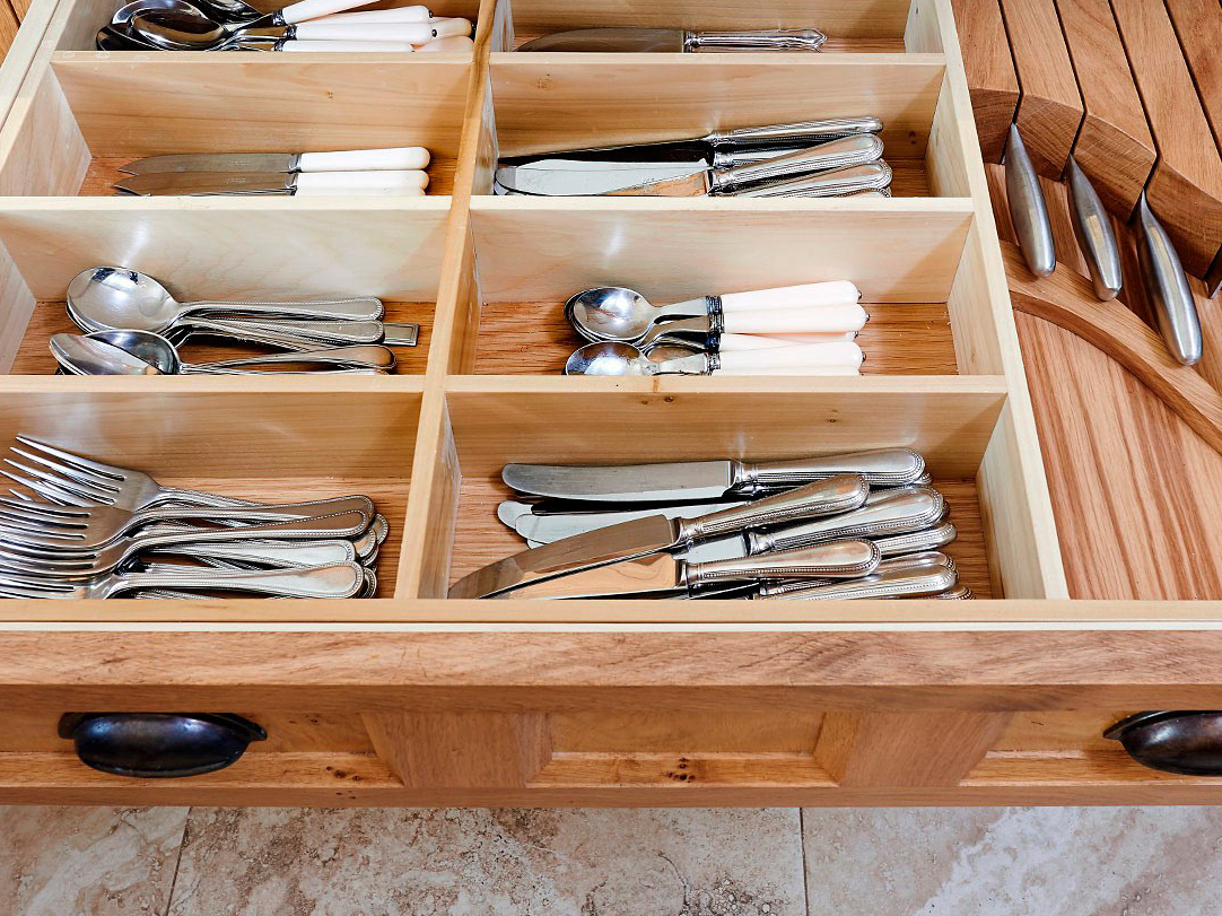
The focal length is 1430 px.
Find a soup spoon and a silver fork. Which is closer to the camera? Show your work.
Soup spoon: pixel (164, 310), depth ≈ 83.8 cm
Silver fork: pixel (179, 581), depth ≈ 72.9 cm
Comparison: 72.9 < 83.8
Closer: silver fork
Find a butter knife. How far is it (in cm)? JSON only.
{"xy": [709, 478], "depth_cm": 78.3}
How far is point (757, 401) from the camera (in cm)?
74.7
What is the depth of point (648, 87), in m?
0.889
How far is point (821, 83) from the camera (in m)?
0.887
